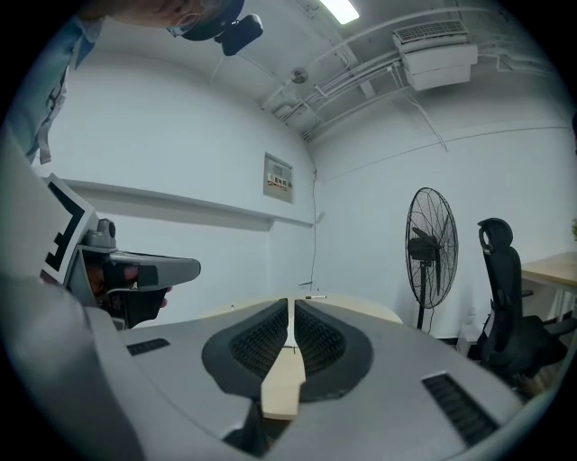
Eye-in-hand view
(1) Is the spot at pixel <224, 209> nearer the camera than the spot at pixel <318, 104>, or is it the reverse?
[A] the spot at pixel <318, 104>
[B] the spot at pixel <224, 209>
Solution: [B]
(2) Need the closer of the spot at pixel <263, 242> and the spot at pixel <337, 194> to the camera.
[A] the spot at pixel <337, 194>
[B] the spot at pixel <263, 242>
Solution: [B]
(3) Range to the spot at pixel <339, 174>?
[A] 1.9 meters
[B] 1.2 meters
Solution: [A]
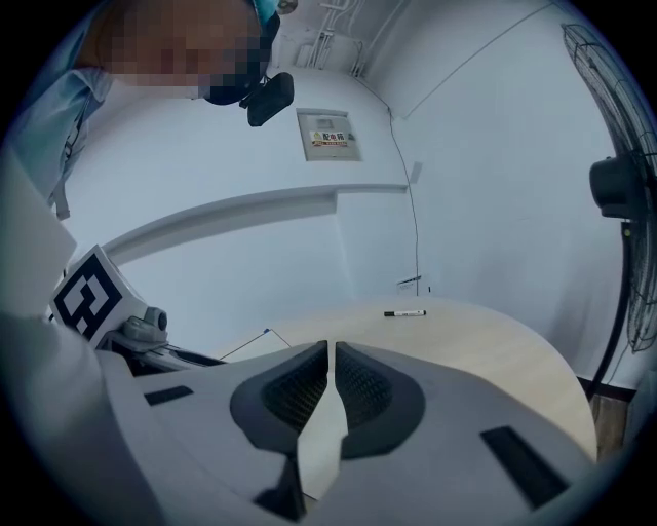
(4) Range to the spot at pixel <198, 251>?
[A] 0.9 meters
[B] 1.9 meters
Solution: [A]
